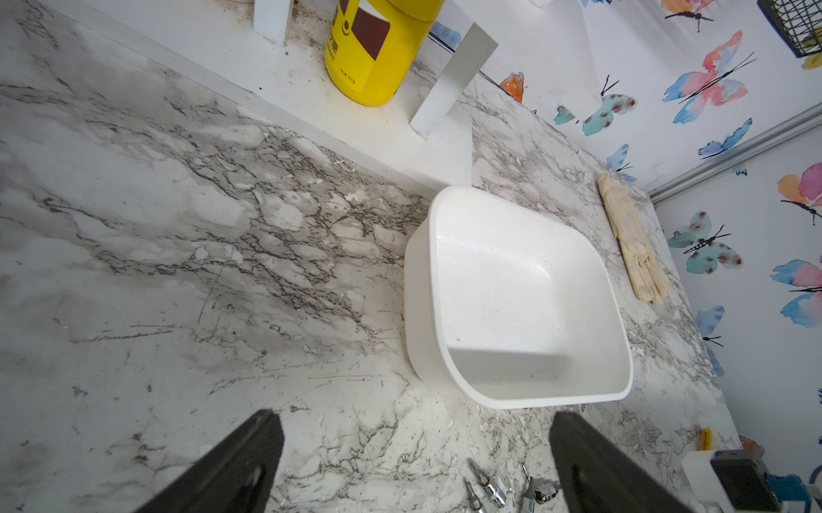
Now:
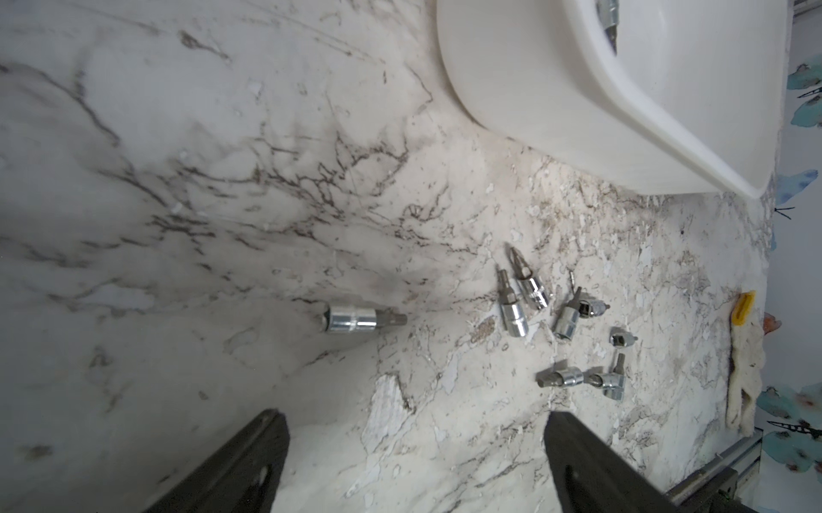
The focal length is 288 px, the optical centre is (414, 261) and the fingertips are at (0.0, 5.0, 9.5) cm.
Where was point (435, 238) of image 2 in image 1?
[419, 472]
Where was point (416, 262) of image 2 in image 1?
[409, 494]
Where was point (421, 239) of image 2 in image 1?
[410, 476]
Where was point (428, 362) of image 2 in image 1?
out of view
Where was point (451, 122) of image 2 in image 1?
[421, 392]
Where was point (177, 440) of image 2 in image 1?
out of view
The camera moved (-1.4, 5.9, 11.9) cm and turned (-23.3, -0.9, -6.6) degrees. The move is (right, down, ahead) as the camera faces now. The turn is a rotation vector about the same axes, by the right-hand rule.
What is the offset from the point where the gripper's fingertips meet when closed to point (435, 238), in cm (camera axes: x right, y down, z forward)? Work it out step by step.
Match in image 1: (419, 472)
Lens distortion: small, but non-square pixels can throw off triangulation
Depth by eye ≈ 13.1 cm
Right of the camera = (x - centre x) × depth / focal length = (435 - 414) × 13.1 / 288 = 1.0 cm
Down from the camera = (y - centre y) × depth / focal length = (238 - 261) × 13.1 / 288 = -1.0 cm
From the fingertips = (right, down, depth) - fingertips = (1.0, -1.0, 13.1) - (0.0, 5.0, 9.5) = (1.0, -6.0, 3.6) cm
If I closed now, would that point be between the fingertips? no
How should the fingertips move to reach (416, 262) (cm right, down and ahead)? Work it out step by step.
Match in image 1: (409, 494)
Lens distortion: small, but non-square pixels can throw off triangulation
Depth by eye ≈ 12.7 cm
Right of the camera = (x - centre x) × depth / focal length = (416 - 414) × 12.7 / 288 = 0.1 cm
Down from the camera = (y - centre y) × depth / focal length = (262 - 261) × 12.7 / 288 = 0.0 cm
From the fingertips = (right, down, depth) - fingertips = (0.1, 0.0, 12.7) - (0.0, 5.0, 9.5) = (0.1, -5.0, 3.2) cm
If I closed now, would that point be between the fingertips? no
